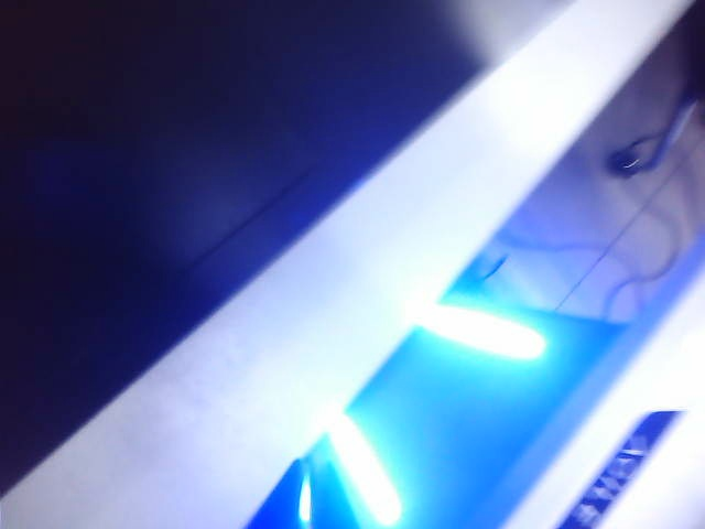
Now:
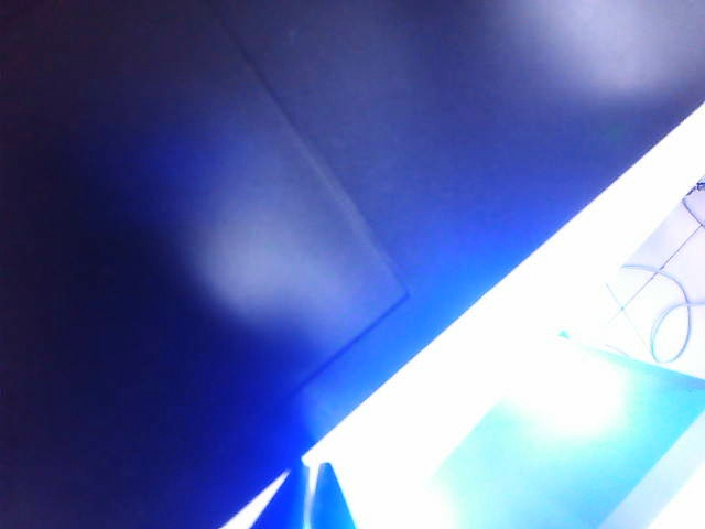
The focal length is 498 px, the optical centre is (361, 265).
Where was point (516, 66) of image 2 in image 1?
out of view
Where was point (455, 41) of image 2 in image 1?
out of view
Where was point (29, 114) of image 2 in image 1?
out of view
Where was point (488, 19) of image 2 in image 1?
out of view
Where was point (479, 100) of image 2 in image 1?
out of view
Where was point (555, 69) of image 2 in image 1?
out of view
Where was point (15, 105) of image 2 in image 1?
out of view
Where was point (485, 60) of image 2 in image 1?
out of view
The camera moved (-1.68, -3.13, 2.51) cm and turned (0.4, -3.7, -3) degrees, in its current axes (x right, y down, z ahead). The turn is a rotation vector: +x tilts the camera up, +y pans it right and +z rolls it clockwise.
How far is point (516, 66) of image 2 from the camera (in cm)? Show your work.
Match in image 1: out of view, so can't triangulate
Estimated depth ≈ 8.9 cm
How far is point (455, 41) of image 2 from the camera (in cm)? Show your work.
Match in image 1: out of view, so can't triangulate
Estimated depth ≈ 8.4 cm
